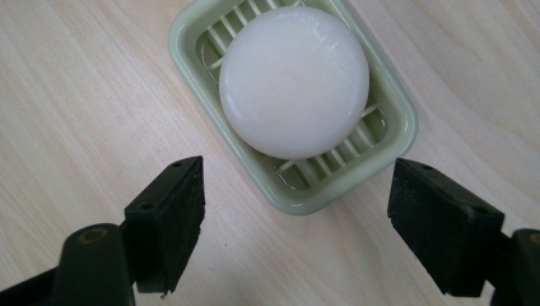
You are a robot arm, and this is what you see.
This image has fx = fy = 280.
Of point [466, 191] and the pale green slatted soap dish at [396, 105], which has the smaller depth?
point [466, 191]

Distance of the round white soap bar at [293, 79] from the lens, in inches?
4.5

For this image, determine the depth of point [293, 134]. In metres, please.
0.116

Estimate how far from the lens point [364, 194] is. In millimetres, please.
166

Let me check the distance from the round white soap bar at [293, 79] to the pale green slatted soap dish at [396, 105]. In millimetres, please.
52

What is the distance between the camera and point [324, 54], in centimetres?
11.3

